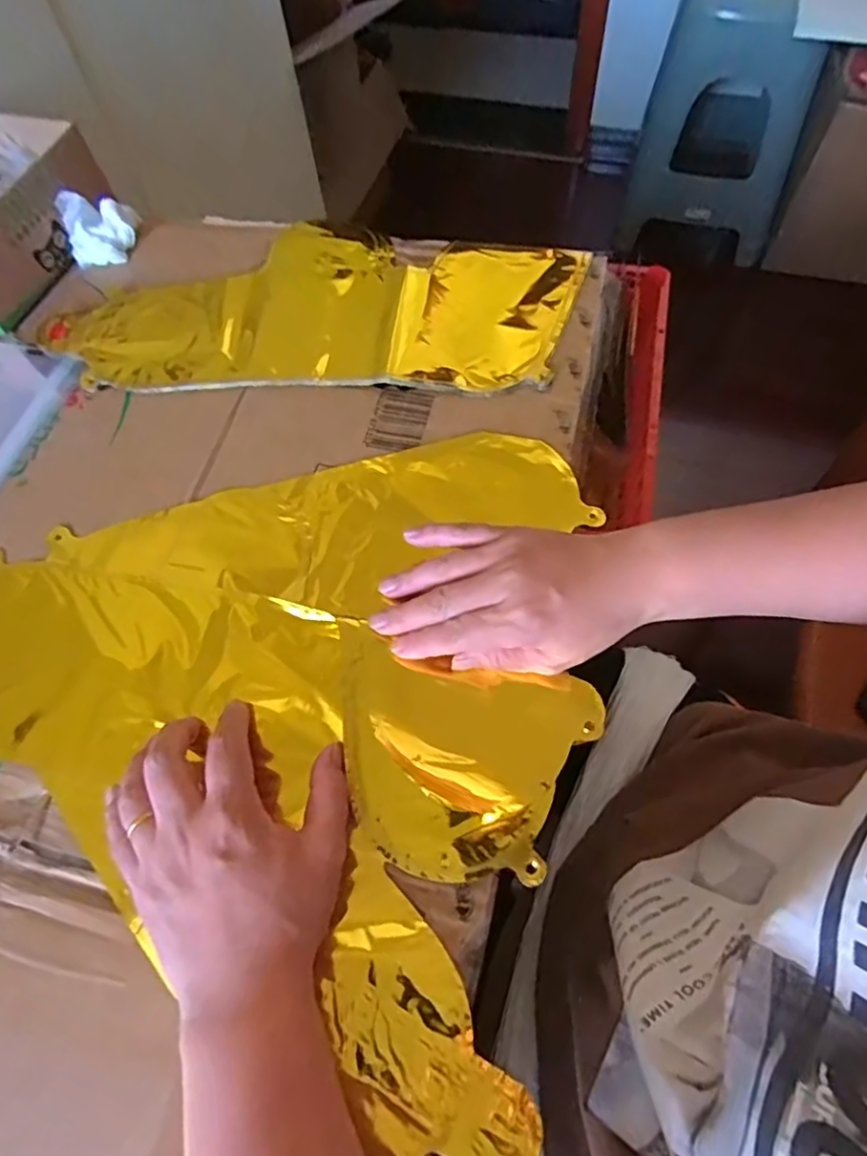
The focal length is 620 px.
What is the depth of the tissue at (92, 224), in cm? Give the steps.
Endpoints: (59, 219), (140, 219)
Physical span ≈ 7.1 cm
Span in the image = 140 - 59 = 81 px
Depth = focal length * physical span / span in the image = 620 * 7.1 / 81 = 54.3 cm
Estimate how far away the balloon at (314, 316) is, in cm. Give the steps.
Endpoints: (45, 323), (566, 320)
Physical span ≈ 41.0 cm
Span in the image = sqrt((566 - 45)^2 + (323 - 320)^2) = 521 px
Depth = focal length * physical span / span in the image = 620 * 41.0 / 521 = 48.8 cm
